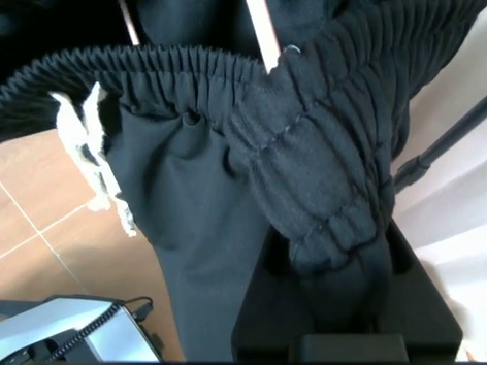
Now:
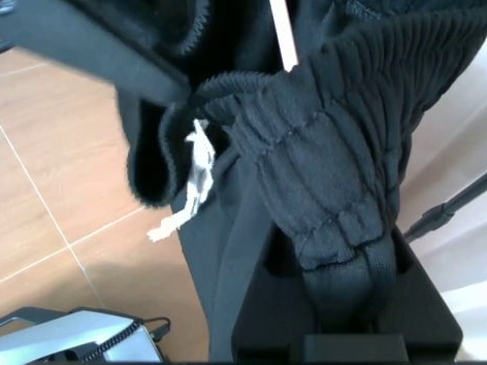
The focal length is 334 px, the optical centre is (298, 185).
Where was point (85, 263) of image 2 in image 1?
[59, 249]
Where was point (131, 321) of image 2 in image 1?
[110, 304]
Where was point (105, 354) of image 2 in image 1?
[87, 339]
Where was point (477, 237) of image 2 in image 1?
[458, 188]
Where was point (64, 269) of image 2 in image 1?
[37, 257]
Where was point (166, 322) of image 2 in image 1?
[148, 301]
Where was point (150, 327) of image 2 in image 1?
[131, 308]
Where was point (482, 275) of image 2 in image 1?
[464, 226]
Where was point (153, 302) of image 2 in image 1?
[136, 281]
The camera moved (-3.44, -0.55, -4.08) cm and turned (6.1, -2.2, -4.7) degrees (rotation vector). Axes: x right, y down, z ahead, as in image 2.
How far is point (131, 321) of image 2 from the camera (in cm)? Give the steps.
Same point in image 1: (110, 304)
Lens distortion: small
With the camera's turn undone = (110, 304) rotated by (-6.1, 2.2, 4.7) degrees = (108, 327)
Parallax in x = 108 - 131 = -23 px
Pixels from centre = 108 - 298 = -190 px
Depth = (focal length × move right - pixels from centre × move ahead) / parallax = (334 × (-3.44) - (-190) × (-4.08)) / (-23) = (-1148.96 - 775.2) / (-23) = -1924.16 / (-23) = 83.7 cm
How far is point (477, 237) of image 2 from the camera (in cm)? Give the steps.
Same point in image 1: (458, 188)
Lens distortion: small
With the camera's turn undone = (458, 188) rotated by (-6.1, 2.2, 4.7) degrees = (473, 238)
Parallax in x = 473 - 477 = -4 px, too small to triangulate
Depth by eye ≈ 91.0 cm
